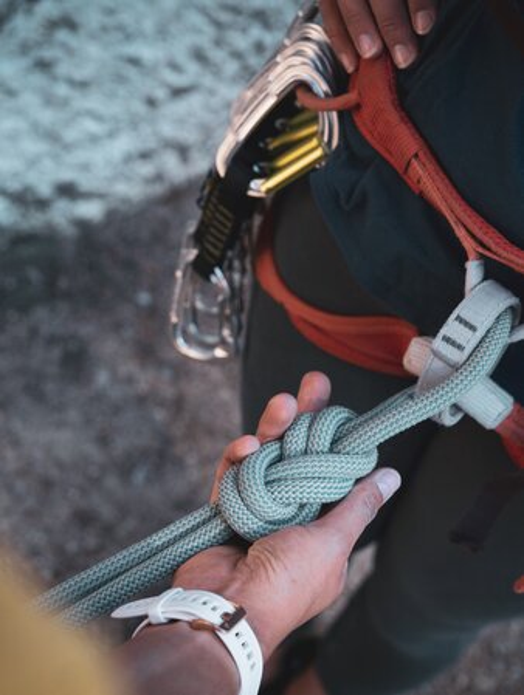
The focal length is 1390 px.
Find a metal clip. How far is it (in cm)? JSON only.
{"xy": [202, 310], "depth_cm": 120.5}
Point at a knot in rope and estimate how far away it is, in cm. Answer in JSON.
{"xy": [293, 475], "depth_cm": 78.3}
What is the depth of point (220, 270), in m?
1.090
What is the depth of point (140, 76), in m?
1.507
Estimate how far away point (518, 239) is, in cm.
81.8
